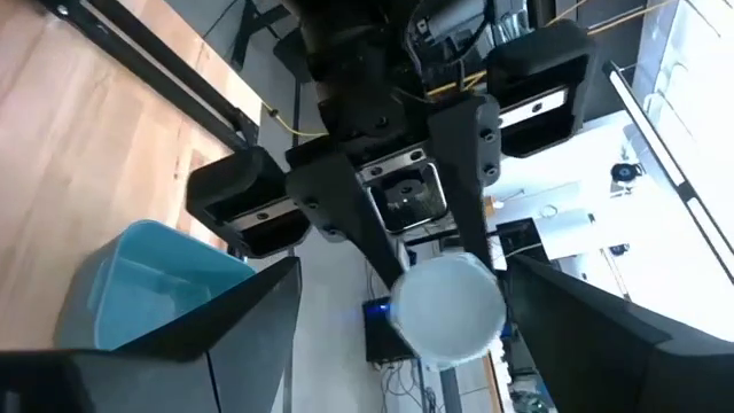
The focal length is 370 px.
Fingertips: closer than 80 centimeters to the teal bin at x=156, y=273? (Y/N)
Y.
